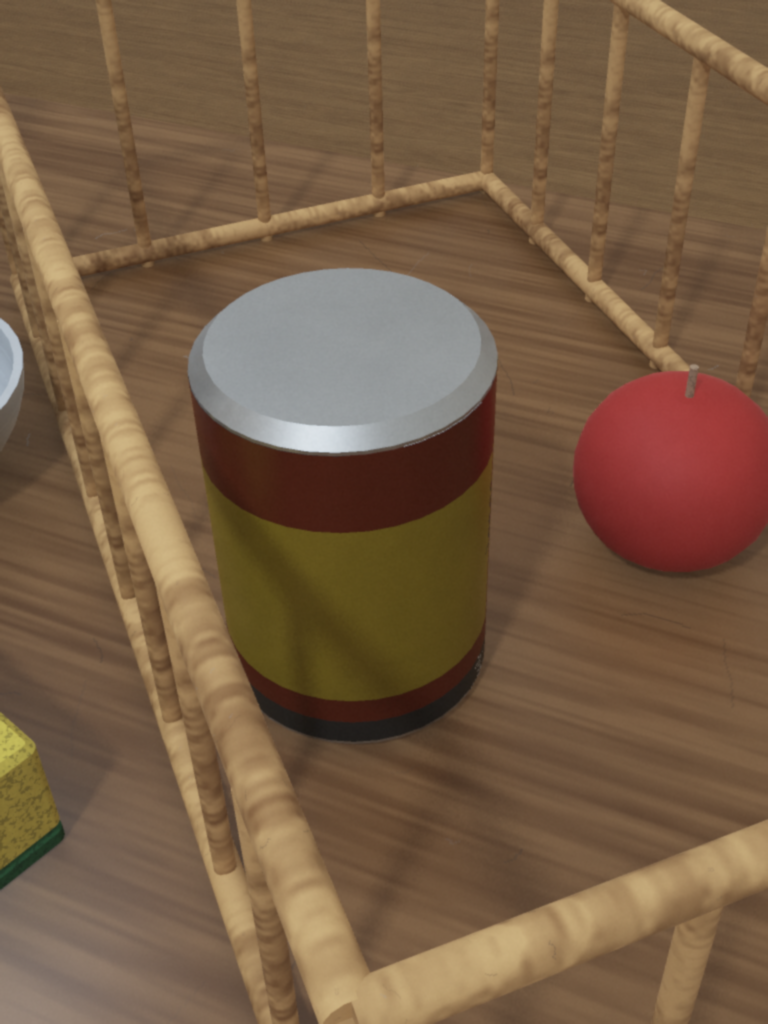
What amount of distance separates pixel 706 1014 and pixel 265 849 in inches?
6.17

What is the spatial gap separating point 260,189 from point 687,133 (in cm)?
19.6

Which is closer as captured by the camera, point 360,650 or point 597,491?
point 360,650

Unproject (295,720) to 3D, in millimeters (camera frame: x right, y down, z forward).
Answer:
(-24, 57, 340)

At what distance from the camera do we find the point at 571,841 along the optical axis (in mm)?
321

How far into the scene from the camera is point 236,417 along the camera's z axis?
27.9 centimetres

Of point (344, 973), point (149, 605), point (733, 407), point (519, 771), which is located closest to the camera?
point (344, 973)

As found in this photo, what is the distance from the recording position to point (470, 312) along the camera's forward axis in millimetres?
305

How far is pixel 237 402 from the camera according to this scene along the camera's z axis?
0.280 metres

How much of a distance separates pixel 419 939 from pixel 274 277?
12.15 inches

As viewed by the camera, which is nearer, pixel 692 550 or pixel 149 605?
pixel 149 605

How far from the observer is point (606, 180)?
18.60 inches

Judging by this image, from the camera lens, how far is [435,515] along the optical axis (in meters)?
0.294

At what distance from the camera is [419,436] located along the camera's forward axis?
0.904ft

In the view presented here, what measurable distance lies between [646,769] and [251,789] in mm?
180

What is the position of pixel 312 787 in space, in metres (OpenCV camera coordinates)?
(-0.019, 0.074, 0.335)

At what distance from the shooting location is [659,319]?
0.459 m

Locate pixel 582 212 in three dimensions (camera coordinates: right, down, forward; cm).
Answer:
(8.9, -13.5, 56.4)

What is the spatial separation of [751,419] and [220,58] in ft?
8.970

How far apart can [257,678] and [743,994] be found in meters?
0.144

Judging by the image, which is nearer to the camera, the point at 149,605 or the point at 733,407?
the point at 149,605

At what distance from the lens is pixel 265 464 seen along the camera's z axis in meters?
0.280

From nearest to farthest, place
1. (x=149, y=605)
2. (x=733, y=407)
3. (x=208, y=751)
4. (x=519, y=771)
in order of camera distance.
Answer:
1. (x=208, y=751)
2. (x=149, y=605)
3. (x=519, y=771)
4. (x=733, y=407)
